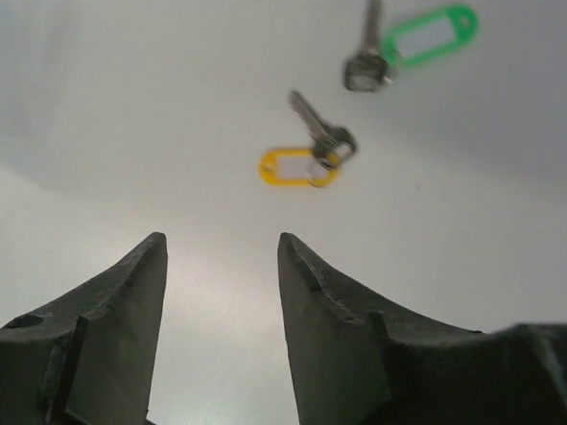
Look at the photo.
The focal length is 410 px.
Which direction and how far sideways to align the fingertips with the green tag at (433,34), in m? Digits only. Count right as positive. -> 0.11
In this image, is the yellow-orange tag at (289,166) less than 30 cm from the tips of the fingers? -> Yes.
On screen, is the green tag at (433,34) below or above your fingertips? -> Above.
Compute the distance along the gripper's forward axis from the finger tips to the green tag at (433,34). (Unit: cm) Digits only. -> 12
